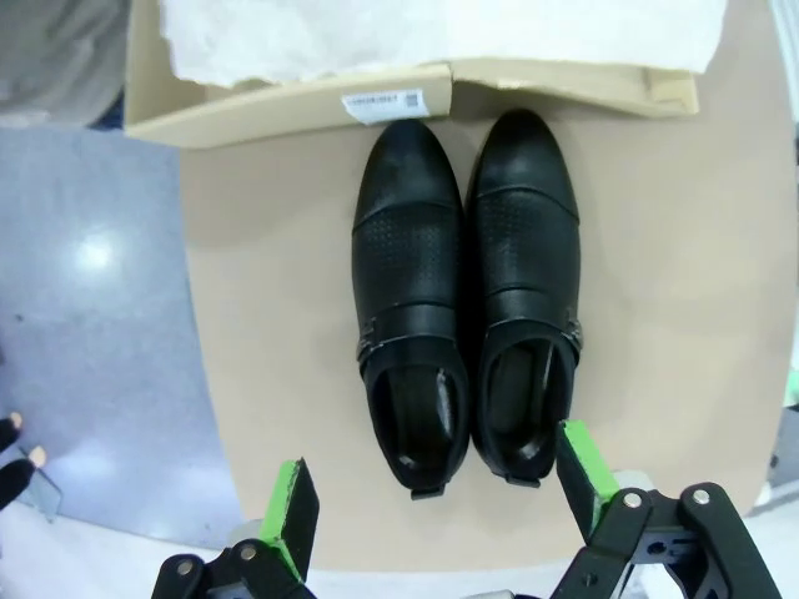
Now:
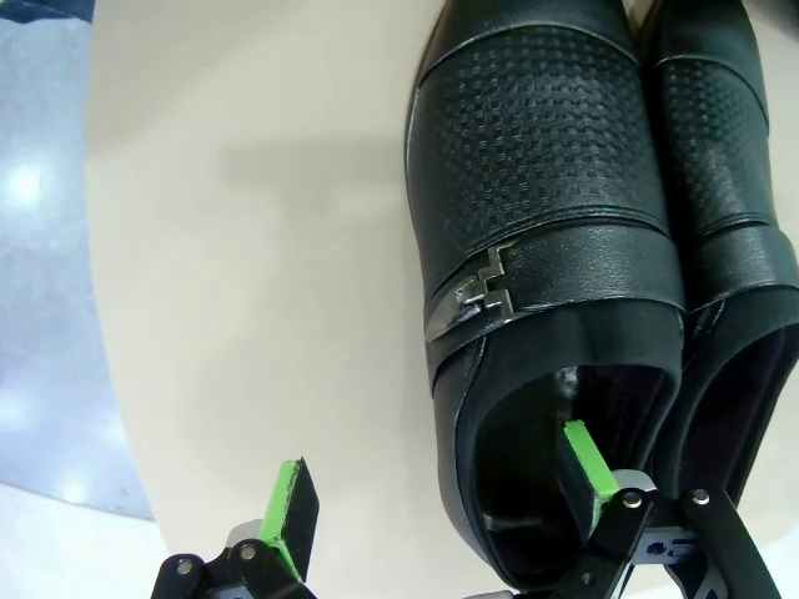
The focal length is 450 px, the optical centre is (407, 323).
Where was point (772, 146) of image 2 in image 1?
[604, 214]
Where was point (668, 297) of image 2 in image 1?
[439, 333]
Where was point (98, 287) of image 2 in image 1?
[204, 346]
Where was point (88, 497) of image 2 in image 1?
[172, 532]
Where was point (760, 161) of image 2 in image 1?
[547, 242]
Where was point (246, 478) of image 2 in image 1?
[289, 452]
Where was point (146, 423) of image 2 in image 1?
[232, 421]
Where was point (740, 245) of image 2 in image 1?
[502, 300]
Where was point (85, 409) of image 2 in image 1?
[172, 454]
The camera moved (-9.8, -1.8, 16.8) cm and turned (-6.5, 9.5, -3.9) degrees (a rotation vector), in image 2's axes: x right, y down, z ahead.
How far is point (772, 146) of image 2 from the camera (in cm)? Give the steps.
Same point in image 1: (604, 214)
Lens distortion: too large to triangulate
Depth ≈ 18.5 cm
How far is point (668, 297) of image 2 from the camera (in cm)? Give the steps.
Same point in image 1: (439, 333)
Lens distortion: too large to triangulate
Depth ≈ 11.4 cm
